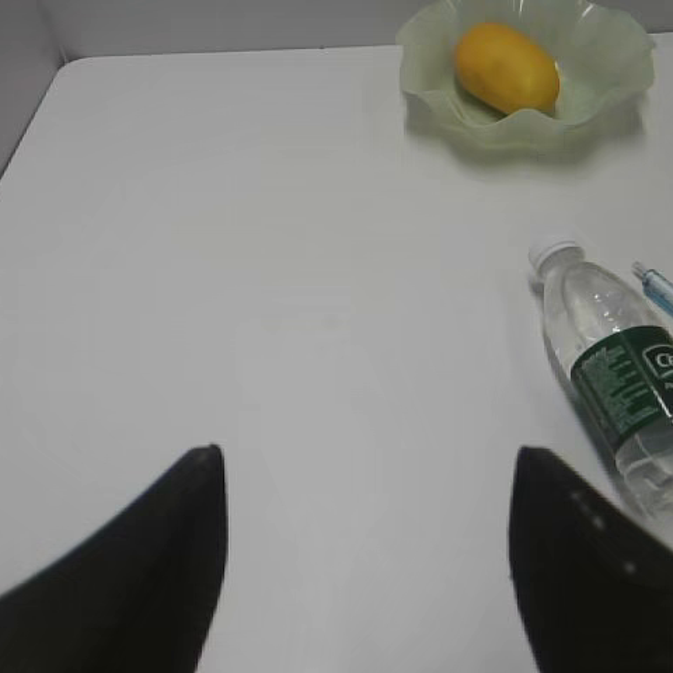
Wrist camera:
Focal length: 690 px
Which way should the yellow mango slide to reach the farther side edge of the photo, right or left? left
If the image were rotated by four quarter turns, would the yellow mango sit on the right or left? right
